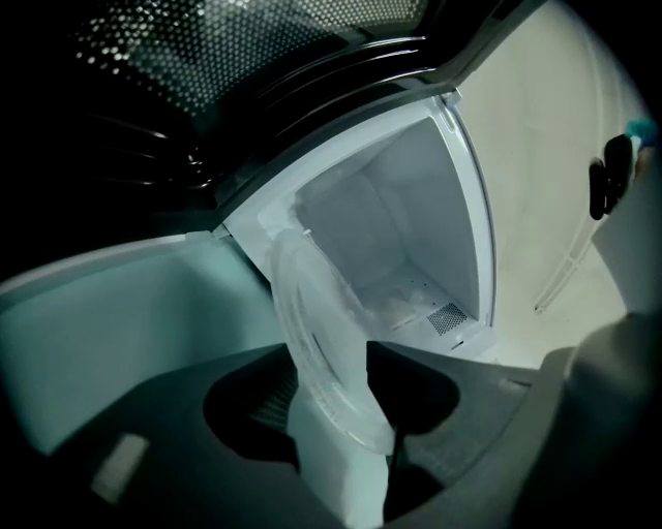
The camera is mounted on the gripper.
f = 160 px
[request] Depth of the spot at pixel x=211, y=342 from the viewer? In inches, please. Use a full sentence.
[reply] The camera is separated from the spot at pixel x=211, y=342 by 2.9 inches.
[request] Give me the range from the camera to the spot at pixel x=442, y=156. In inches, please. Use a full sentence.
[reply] By my estimate, the spot at pixel x=442, y=156 is 4.4 inches from the camera.
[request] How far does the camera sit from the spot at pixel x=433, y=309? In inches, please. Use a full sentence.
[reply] The spot at pixel x=433, y=309 lies at roughly 9.9 inches from the camera.
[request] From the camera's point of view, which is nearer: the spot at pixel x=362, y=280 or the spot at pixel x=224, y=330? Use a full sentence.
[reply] In the comparison between the spot at pixel x=362, y=280 and the spot at pixel x=224, y=330, the closer to the camera is the spot at pixel x=224, y=330.
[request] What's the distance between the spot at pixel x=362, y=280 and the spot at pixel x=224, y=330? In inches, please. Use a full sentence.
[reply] Measured point to point, the spot at pixel x=362, y=280 and the spot at pixel x=224, y=330 are 14.9 inches apart.
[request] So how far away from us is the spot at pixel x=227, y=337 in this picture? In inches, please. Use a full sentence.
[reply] From the viewpoint of this photo, the spot at pixel x=227, y=337 is 3.4 inches away.
